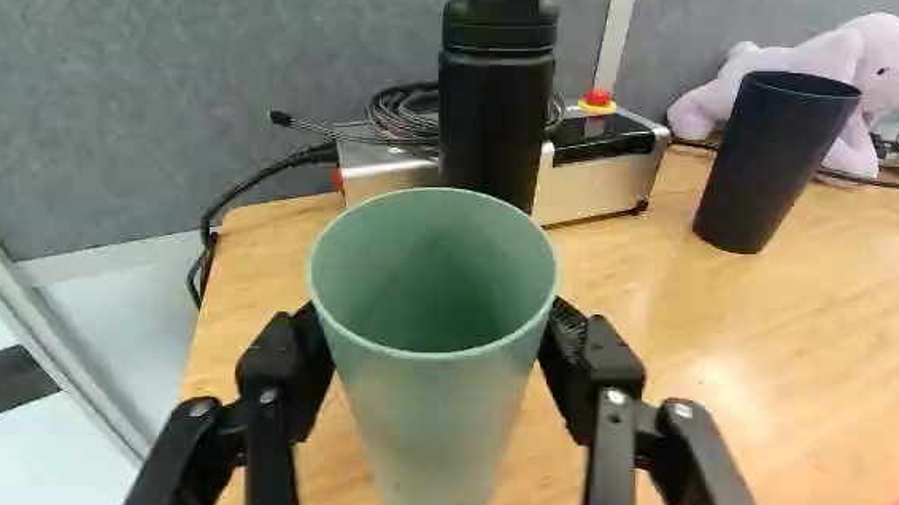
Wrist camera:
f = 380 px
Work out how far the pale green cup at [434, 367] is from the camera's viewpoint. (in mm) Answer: Maybe 99 millimetres.
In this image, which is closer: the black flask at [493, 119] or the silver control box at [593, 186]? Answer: Pretty sure it's the black flask.
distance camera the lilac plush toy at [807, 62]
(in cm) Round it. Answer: About 47 centimetres.
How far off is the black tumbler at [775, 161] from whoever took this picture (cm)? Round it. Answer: I'd say 34 centimetres.
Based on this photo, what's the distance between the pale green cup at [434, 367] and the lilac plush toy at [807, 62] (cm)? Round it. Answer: Approximately 64 centimetres.
